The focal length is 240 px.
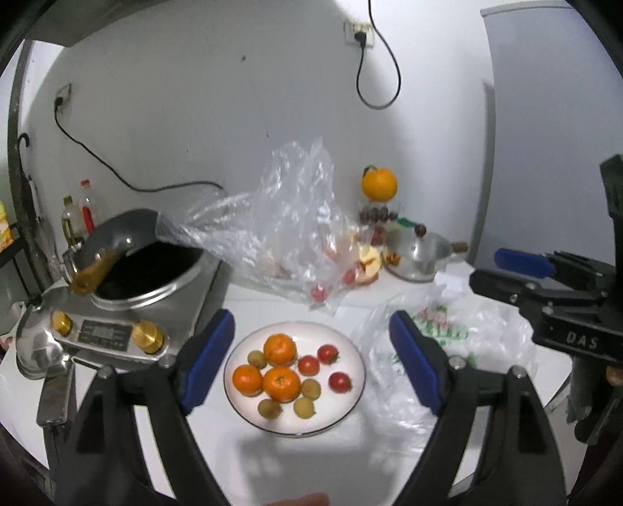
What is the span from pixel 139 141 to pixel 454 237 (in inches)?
46.06

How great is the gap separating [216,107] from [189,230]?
1.176 feet

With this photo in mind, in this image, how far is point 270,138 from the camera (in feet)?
1.923

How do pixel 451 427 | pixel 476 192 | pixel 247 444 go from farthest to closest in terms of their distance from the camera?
pixel 476 192 → pixel 247 444 → pixel 451 427

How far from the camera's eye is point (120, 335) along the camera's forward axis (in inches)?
9.49

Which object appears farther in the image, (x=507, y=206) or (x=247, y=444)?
(x=507, y=206)

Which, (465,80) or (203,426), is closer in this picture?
(203,426)

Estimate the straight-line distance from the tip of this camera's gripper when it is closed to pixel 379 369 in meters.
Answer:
0.179

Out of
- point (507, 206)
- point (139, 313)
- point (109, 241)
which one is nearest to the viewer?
point (139, 313)

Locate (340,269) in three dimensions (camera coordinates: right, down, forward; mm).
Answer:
(57, 34, 442)

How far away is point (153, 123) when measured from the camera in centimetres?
48.7

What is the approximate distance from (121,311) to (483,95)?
1.262m

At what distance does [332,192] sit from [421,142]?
460mm

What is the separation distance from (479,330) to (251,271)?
0.432m

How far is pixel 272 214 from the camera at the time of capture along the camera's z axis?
363 millimetres

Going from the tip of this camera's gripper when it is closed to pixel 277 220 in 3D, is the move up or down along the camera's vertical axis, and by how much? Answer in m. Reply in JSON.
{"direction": "up", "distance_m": 0.083}

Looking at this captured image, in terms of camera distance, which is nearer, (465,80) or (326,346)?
(326,346)

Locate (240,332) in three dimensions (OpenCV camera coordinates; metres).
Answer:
(-0.116, 0.135, 0.365)

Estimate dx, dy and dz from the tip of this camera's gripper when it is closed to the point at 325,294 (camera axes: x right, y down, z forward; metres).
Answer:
(0.028, 0.044, 0.291)

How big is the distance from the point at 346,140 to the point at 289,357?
0.581m

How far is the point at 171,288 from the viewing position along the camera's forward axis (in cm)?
32.5

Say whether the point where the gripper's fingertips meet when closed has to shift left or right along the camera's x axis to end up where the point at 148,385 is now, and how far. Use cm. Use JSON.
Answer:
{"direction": "left", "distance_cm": 5.6}

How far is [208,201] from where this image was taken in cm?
49.6

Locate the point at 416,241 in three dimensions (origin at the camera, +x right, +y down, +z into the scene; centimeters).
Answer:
(23.0, -2.0, 48.1)

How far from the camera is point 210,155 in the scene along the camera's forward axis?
570mm

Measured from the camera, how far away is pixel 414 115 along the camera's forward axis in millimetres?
619

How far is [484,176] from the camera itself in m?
0.760
